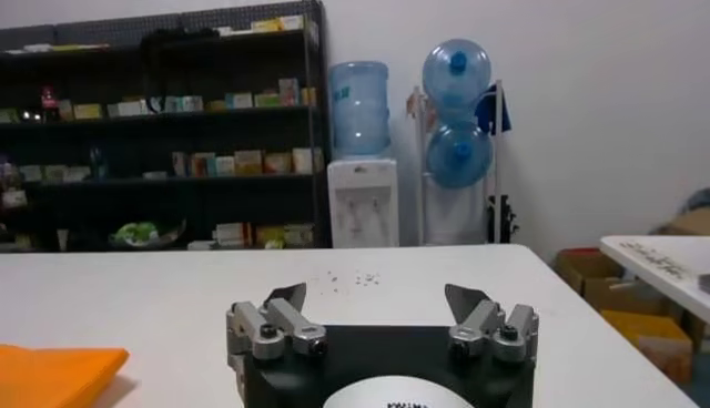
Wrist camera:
> Not the pixel distance, the real one: how far is the surface at (295,32) from the surface at (123,124)?
1.13 meters
> Compare the surface at (295,32) with the surface at (67,23): which one is closer to the camera?
the surface at (295,32)
> the depth at the surface at (133,102)?
1.78 meters
> Please verify whether the lens is less than 3 meters from the surface at (449,202). Answer yes or no.
yes
> Report the depth value at the surface at (198,142).
1.98 meters
> Looking at this photo, what's the depth of the surface at (123,124)?
1.99 meters
> Tell me how far into the scene the surface at (148,173) sits, measured from the camera.
1.93 meters
